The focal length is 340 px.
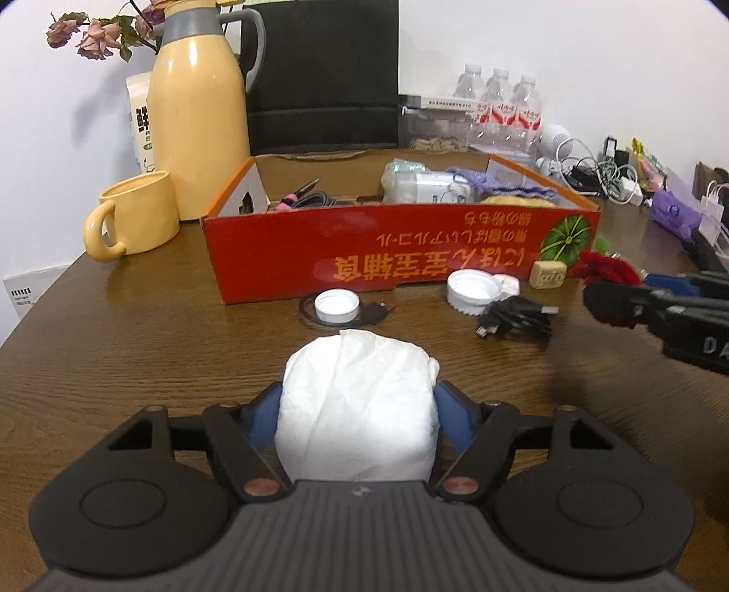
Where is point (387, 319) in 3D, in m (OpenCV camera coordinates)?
(0.017, 0.011, 0.231)

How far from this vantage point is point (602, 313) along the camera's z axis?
14.5 centimetres

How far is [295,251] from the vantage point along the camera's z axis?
225 mm

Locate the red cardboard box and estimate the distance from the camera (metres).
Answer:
[392,255], 0.239 metres

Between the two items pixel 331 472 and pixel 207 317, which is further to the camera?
pixel 207 317

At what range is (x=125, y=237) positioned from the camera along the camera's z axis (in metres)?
0.314

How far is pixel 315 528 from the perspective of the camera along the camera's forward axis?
0.047 metres

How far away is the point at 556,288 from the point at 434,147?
348 millimetres

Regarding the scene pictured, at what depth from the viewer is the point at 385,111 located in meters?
0.482

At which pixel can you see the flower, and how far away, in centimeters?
(606,271), 14.5 centimeters

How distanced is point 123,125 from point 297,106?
412mm

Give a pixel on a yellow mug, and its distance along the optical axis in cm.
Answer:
(137, 214), 30.9 cm

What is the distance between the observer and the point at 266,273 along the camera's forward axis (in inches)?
9.17

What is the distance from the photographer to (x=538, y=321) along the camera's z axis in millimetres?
210

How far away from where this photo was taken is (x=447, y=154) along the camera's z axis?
41.6 cm

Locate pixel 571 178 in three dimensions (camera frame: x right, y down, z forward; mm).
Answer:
(475, -284, 627)

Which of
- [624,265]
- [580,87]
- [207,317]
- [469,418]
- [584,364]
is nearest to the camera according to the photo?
[469,418]

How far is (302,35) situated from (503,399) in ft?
1.827

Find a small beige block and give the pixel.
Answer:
[547, 275]

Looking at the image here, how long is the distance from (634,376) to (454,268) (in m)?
0.161

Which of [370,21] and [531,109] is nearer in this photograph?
[370,21]
